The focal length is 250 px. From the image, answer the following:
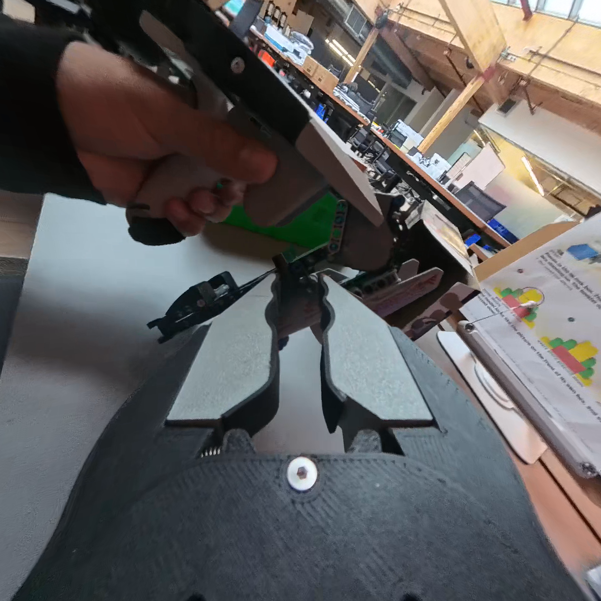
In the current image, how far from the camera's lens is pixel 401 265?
0.16 meters

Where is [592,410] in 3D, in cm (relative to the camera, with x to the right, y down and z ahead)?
(35.7, 13.5, 30.8)

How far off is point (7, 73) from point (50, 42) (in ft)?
0.07

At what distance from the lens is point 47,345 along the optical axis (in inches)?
6.10

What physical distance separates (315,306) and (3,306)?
0.20 m

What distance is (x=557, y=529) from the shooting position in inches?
12.23

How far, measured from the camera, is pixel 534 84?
498.5 centimetres

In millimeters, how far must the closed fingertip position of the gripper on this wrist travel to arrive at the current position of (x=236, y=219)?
224

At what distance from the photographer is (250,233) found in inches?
14.04

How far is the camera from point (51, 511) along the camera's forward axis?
0.385 feet

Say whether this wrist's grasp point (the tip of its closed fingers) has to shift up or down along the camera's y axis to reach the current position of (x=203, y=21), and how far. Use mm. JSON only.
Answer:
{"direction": "up", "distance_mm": 101}

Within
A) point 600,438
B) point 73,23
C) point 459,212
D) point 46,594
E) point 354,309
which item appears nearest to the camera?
point 46,594

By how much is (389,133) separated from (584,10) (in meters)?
3.49

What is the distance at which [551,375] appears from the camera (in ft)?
1.08

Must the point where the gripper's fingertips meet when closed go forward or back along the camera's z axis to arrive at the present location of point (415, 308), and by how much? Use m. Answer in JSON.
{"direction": "forward", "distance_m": 0.208}

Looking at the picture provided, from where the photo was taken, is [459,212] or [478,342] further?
[459,212]

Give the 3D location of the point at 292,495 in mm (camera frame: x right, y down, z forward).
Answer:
(-1, 36, 47)

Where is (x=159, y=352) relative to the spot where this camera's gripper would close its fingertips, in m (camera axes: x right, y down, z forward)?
(-0.105, 0.053, 0.035)

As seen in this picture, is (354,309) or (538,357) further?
(538,357)

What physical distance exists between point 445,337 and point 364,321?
473 mm

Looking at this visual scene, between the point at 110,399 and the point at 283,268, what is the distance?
0.437 ft

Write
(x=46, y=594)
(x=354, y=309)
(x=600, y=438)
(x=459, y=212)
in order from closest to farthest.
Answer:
(x=46, y=594) < (x=354, y=309) < (x=600, y=438) < (x=459, y=212)

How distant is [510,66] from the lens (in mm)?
4876

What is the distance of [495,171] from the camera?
11.414ft

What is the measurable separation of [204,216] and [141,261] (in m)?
0.10

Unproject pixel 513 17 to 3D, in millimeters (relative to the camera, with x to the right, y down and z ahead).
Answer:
(4031, -5354, 4779)
